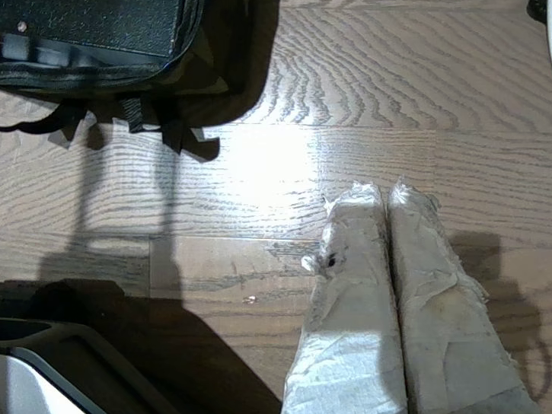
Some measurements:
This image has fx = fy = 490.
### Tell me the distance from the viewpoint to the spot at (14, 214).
about 61.9 cm

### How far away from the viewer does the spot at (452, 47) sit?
about 53.8 cm

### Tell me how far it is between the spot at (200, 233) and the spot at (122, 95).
about 18.6 cm

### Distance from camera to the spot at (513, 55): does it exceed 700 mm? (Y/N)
N

